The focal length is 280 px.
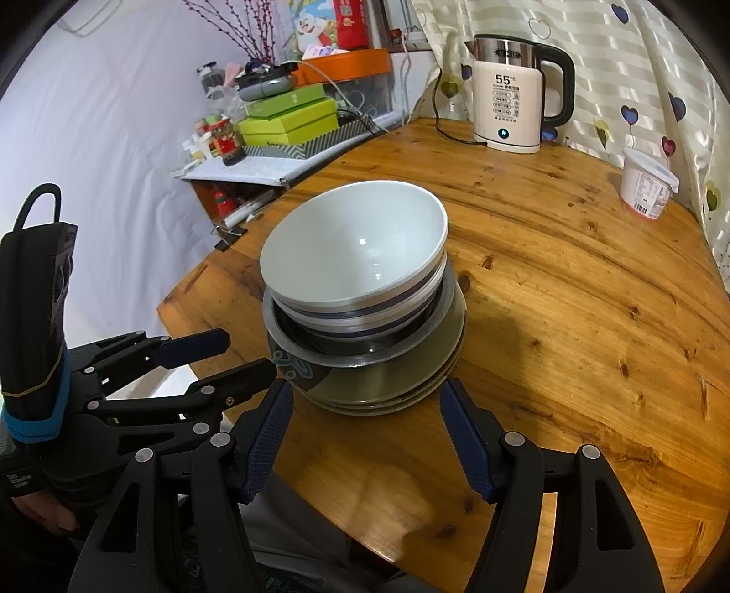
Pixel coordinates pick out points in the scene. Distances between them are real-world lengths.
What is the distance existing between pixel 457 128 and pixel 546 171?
269 mm

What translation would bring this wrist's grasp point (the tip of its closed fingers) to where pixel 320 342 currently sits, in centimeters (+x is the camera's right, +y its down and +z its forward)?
(-2.6, -1.8, 2.8)

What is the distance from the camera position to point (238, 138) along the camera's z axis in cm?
62.9

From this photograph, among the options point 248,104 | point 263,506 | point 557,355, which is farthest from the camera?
point 248,104

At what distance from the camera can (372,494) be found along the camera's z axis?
154mm

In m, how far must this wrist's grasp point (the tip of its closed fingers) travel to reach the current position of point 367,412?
0.053

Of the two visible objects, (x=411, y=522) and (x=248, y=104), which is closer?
(x=411, y=522)

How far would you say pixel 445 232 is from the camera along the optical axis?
0.440 ft

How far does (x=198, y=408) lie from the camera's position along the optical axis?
0.104 metres

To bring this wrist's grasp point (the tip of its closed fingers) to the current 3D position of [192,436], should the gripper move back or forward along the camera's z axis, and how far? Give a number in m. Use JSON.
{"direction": "back", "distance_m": 0.046}

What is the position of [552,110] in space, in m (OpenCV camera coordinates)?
(0.401, -0.425, 0.381)

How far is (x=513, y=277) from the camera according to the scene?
240mm

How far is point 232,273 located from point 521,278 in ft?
1.077

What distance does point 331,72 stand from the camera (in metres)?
0.509

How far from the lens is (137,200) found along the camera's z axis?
73.8 centimetres

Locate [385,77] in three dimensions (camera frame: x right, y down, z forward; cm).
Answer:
(6.2, -67.6, 60.9)

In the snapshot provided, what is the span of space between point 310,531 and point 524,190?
1.708ft

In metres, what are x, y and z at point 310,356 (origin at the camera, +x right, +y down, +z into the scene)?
(-0.030, 0.026, 0.153)

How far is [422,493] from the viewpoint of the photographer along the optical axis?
0.489 feet

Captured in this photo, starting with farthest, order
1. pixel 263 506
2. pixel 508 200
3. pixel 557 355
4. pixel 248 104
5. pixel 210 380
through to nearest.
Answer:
1. pixel 248 104
2. pixel 508 200
3. pixel 263 506
4. pixel 557 355
5. pixel 210 380

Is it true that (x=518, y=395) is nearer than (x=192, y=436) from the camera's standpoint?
No

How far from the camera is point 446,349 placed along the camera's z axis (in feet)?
0.574

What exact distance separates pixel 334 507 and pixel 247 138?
0.840 metres

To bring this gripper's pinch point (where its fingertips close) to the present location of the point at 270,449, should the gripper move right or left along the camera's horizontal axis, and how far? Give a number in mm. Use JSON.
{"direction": "left", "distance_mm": 34}

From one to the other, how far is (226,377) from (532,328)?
22.5cm

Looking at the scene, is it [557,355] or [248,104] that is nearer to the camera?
[557,355]

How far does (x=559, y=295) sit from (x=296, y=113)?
1.930ft
